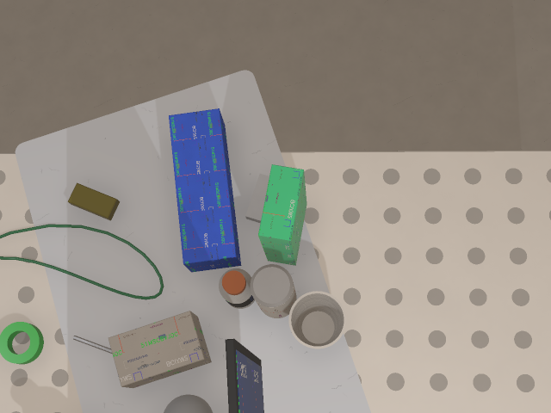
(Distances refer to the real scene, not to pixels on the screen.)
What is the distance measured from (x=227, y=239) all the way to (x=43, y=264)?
275 millimetres

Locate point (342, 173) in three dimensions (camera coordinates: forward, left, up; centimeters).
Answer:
(118.0, -9.5, 4.7)

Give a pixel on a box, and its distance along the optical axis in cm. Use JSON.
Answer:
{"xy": [204, 191], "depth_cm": 111.4}

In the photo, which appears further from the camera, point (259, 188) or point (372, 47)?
point (372, 47)

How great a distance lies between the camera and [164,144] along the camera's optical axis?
1206 millimetres

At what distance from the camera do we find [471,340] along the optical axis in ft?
3.66

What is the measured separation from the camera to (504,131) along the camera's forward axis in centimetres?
212.1

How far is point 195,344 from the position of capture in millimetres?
1064

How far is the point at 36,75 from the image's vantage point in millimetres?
2232

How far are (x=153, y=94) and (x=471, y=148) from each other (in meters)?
0.84

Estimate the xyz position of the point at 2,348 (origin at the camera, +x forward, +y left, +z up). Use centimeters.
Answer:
(112.9, 37.0, -19.3)

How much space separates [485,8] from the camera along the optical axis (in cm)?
220.4

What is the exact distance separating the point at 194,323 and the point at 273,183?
0.715 feet

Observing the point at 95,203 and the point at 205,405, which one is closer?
the point at 205,405

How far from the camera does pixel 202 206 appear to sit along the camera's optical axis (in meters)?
1.11

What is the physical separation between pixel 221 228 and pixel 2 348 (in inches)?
13.47

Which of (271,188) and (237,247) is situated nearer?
(271,188)

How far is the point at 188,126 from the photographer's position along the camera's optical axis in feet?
3.73
